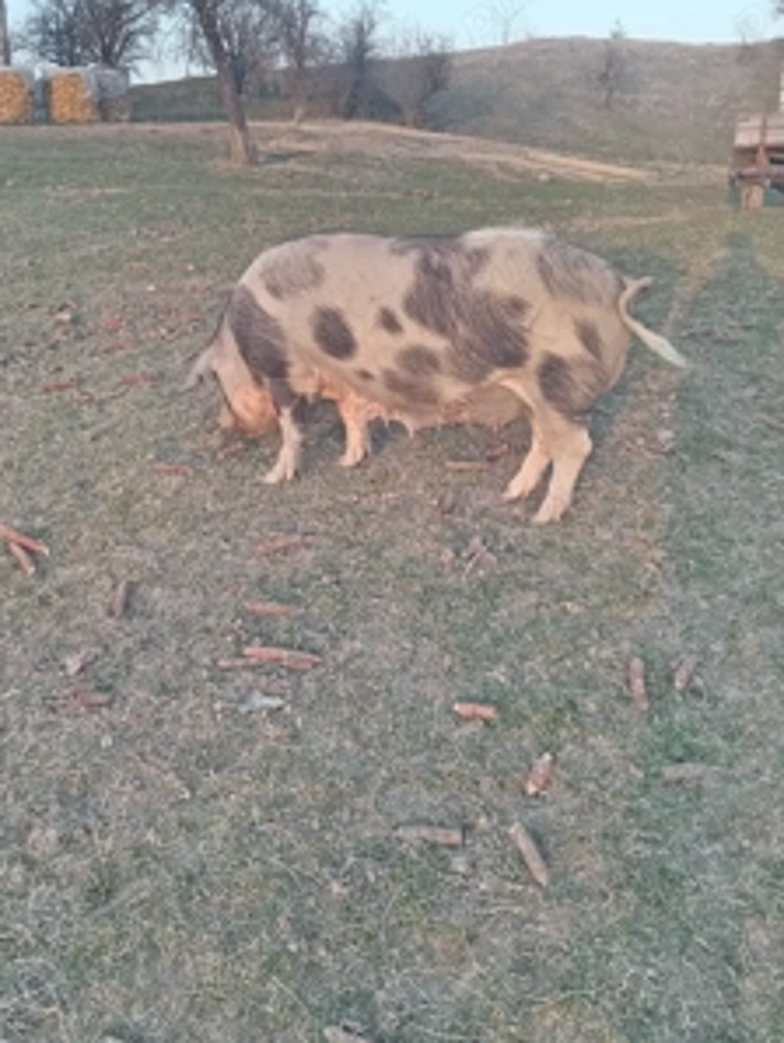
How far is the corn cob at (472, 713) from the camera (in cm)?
243.4
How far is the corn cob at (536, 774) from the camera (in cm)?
220.5
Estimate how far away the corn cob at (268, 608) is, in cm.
251.2
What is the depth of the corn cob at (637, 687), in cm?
217.2
